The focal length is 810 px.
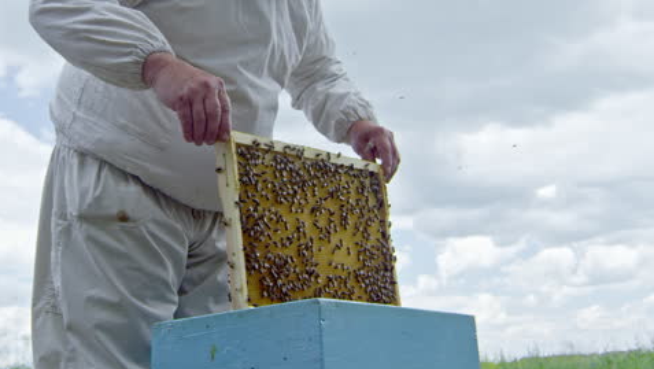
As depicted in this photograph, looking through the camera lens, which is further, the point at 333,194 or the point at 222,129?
the point at 333,194

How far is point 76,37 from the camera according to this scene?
2367mm

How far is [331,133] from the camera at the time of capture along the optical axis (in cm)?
342

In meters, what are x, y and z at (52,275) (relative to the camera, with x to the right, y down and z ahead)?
(-0.91, 0.30, 2.77)

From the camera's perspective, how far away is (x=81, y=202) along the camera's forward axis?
2629 mm

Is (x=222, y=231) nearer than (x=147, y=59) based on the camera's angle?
No

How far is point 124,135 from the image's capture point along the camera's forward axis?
2647 mm

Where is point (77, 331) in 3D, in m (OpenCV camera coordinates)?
(-0.79, 0.46, 2.63)

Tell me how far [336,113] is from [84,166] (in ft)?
3.56

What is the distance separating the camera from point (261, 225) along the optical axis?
238 centimetres

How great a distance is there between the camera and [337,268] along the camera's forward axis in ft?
8.88

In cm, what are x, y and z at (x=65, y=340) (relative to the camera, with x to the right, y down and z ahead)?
(-86, 51, 273)

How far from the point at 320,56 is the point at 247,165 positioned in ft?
3.82

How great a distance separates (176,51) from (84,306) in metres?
0.88

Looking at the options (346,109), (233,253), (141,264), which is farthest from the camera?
(346,109)

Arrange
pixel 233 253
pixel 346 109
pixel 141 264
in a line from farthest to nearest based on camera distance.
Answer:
pixel 346 109 → pixel 141 264 → pixel 233 253

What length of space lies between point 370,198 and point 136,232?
839 millimetres

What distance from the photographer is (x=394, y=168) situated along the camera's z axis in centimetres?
323

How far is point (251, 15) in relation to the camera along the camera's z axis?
2832 millimetres

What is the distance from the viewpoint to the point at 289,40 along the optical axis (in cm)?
311

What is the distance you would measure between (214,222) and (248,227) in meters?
0.60

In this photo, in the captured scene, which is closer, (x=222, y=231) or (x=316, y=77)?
(x=222, y=231)

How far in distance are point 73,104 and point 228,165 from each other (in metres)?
0.78
